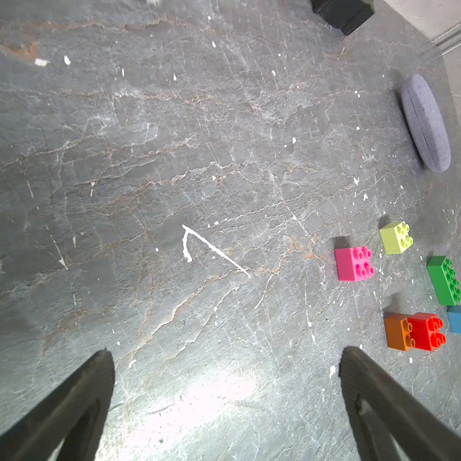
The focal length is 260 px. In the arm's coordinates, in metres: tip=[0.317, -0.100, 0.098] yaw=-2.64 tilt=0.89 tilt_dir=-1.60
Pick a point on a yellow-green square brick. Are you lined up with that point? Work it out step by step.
Yellow-green square brick: pixel (396, 239)
Going straight down, the gripper lands at: (157, 336)
Gap right in the picture ≈ 0.292 m
Gap up in the picture ≈ 0.087 m
Picture right, in the arm's axes = (cos(yaw), sin(yaw)) = (cos(-2.64), sin(-2.64)) = (-0.877, -0.481)
Picture up, in the arm's axes = (-sin(yaw), cos(yaw)) = (0.481, -0.877)
Move = gap right × picture right + gap up × picture up = 0.292 × (-0.877, -0.481) + 0.087 × (0.481, -0.877) = (-0.214, -0.217) m
Goal = tip + move = (0.317, -0.100) + (-0.214, -0.217) = (0.103, -0.317) m
Distance to move = √((-0.214)² + (-0.217)²) = 0.305 m
Lined up (within 0.02 m)? 0.305 ≥ 0.02, so no
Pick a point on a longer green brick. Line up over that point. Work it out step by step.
Longer green brick: pixel (442, 272)
Going straight down, the gripper lands at: (157, 336)
Gap right in the picture ≈ 0.429 m
Gap up in the picture ≈ 0.054 m
Picture right, in the arm's axes = (cos(yaw), sin(yaw)) = (cos(-2.64), sin(-2.64)) = (-0.877, -0.481)
Picture up, in the arm's axes = (-sin(yaw), cos(yaw)) = (0.481, -0.877)
Move = gap right × picture right + gap up × picture up = 0.429 × (-0.877, -0.481) + 0.054 × (0.481, -0.877) = (-0.350, -0.254) m
Goal = tip + move = (0.317, -0.100) + (-0.350, -0.254) = (-0.033, -0.354) m
Distance to move = √((-0.350)² + (-0.254)²) = 0.432 m
Lined up already (within 0.02 m)? 0.432 ≥ 0.02, so no
